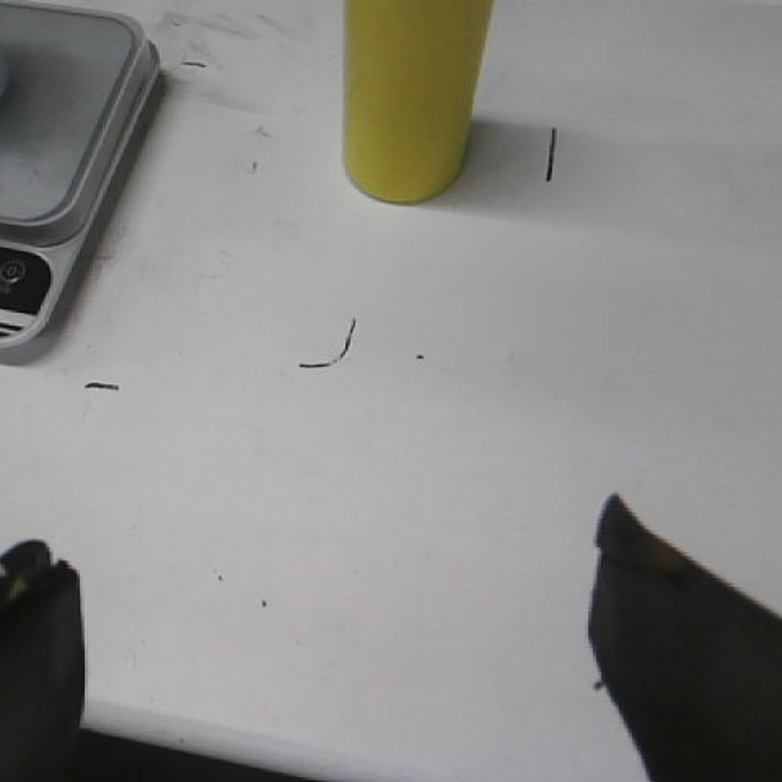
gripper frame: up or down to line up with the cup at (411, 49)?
up

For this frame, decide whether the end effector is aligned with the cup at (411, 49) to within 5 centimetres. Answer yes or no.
no

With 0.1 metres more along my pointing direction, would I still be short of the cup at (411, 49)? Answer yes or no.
yes

